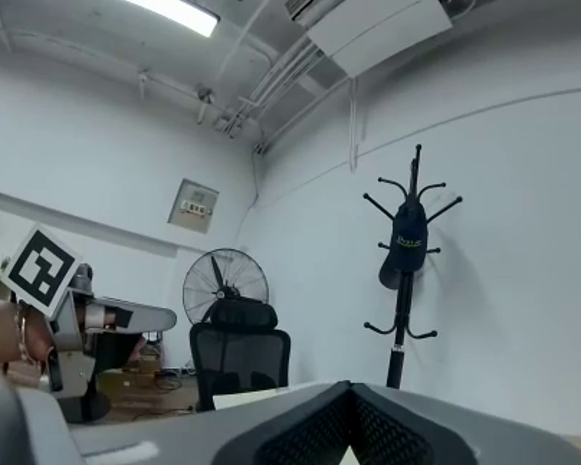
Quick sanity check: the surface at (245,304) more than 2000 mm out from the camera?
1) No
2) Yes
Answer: 1
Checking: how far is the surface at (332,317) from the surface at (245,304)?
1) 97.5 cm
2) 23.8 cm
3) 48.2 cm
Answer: 3
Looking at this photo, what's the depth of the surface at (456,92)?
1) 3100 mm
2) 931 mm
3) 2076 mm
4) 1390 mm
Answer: 2
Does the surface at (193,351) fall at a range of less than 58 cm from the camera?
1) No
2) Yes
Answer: 1
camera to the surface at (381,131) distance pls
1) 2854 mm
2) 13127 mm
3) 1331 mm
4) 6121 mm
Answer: 3
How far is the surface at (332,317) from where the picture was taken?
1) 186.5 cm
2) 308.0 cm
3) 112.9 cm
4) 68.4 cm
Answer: 3
